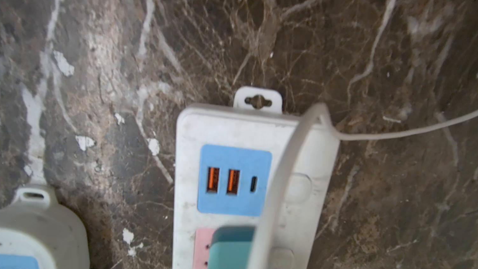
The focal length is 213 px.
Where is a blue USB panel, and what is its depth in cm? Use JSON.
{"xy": [234, 181], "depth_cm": 10.7}
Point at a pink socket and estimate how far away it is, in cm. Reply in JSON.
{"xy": [202, 240], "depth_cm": 11.3}
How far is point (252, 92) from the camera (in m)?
0.115
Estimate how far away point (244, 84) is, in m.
0.119
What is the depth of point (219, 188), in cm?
10.5
